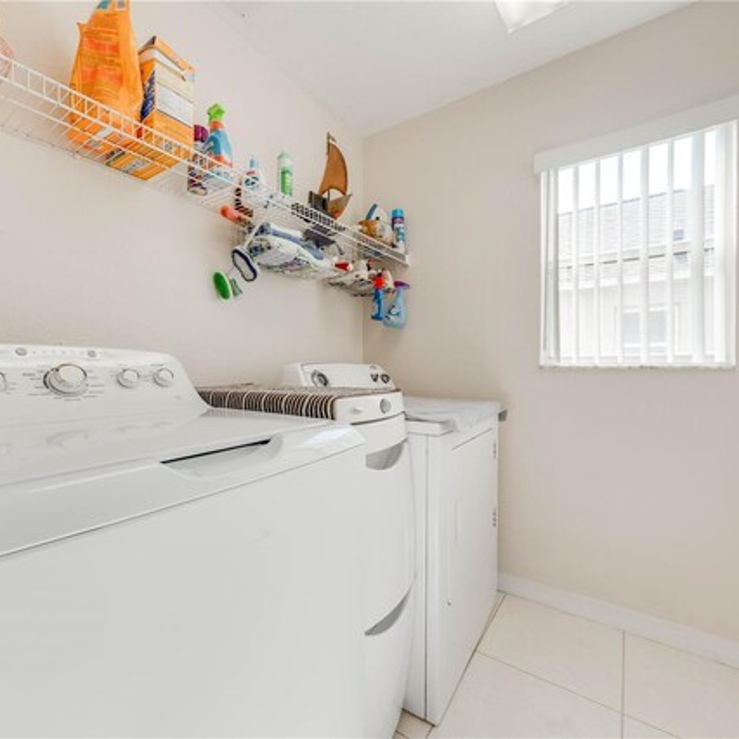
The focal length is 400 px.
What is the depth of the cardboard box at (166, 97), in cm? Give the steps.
Edge pixels: (156, 36), (161, 172)
Real size: about 35.5 cm
Size in the image = sqrt((161 - 156)^2 + (172 - 36)^2) = 136 px
Depth = focal length * real size / size in the image = 400 * 35.5 / 136 = 104.4 cm
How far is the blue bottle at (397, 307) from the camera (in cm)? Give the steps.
Edge pixels: (401, 280), (393, 328)
Real size: about 24.9 cm
Size in the image = sqrt((401 - 393)^2 + (328 - 280)^2) = 49 px
Depth = focal length * real size / size in the image = 400 * 24.9 / 49 = 203.3 cm
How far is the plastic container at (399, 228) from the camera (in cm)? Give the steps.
Edge pixels: (397, 207), (401, 252)
Real size: about 23.1 cm
Size in the image = sqrt((401 - 397)^2 + (252 - 207)^2) = 45 px
Depth = focal length * real size / size in the image = 400 * 23.1 / 45 = 205.3 cm
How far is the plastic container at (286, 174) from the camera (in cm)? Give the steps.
Edge pixels: (284, 152), (286, 196)
Real size: about 16.9 cm
Size in the image = sqrt((286 - 284)^2 + (196 - 152)^2) = 44 px
Depth = focal length * real size / size in the image = 400 * 16.9 / 44 = 153.6 cm
